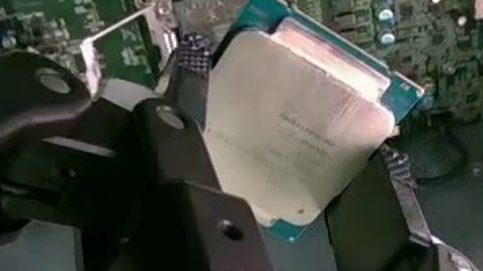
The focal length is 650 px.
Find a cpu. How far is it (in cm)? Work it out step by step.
Location: (294, 123)
Endpoints: (210, 70), (359, 167)
Apparent span = sqrt((359 - 210)**2 + (167 - 70)**2) = 178 px
Real span ~ 4.2 cm
Depth = focal length * real span / apparent span = 650 * 4.2 / 178 = 15.3 cm
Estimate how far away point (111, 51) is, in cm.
39.9
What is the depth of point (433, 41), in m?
0.391
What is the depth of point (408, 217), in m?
0.131
